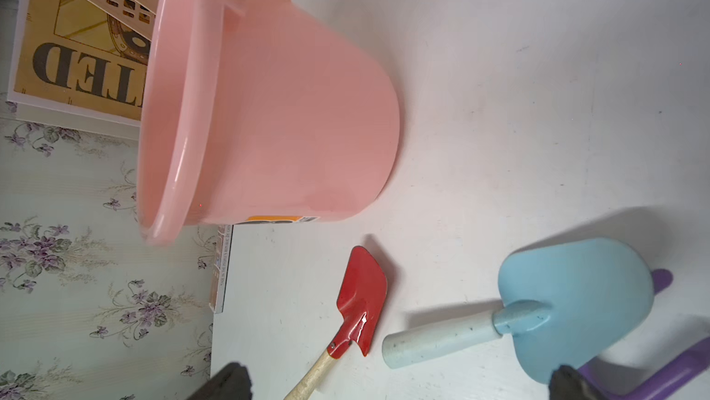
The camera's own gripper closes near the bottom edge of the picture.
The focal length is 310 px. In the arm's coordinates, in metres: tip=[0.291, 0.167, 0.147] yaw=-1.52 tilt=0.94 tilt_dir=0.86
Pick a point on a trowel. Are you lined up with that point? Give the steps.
Trowel: at (578, 289)
Going straight down, the gripper lands at: (553, 314)
Error right in the picture ≈ 0.017 m
Error up in the picture ≈ 0.016 m
Picture right, in the arm's axes = (cos(yaw), sin(yaw)) = (cos(-1.52), sin(-1.52)) = (0.051, -0.999)
Picture up, in the arm's axes = (-sin(yaw), cos(yaw)) = (0.999, 0.051)
Move = error right * picture right + error up * picture up = 0.017 * (0.051, -0.999) + 0.016 * (0.999, 0.051) = (0.017, -0.016) m
Goal = tip + move = (0.291, 0.167) + (0.017, -0.016) = (0.308, 0.151) m
Distance to move = sqrt(0.017^2 + (-0.016)^2) = 0.023 m
Lined up (within 0.02 m)? 0.023 >= 0.02, so no
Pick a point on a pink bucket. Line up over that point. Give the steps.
Pink bucket: at (270, 127)
Going straight down, the gripper lands at: (553, 314)
Error right in the picture ≈ -0.124 m
Error up in the picture ≈ 0.108 m
Picture right, in the arm's axes = (cos(yaw), sin(yaw)) = (cos(-1.52), sin(-1.52)) = (0.051, -0.999)
Picture up, in the arm's axes = (-sin(yaw), cos(yaw)) = (0.999, 0.051)
Move = error right * picture right + error up * picture up = -0.124 * (0.051, -0.999) + 0.108 * (0.999, 0.051) = (0.102, 0.129) m
Goal = tip + move = (0.291, 0.167) + (0.102, 0.129) = (0.393, 0.296) m
Distance to move = sqrt(0.102^2 + 0.129^2) = 0.164 m
Already lined up (within 0.02 m)? 0.164 >= 0.02, so no
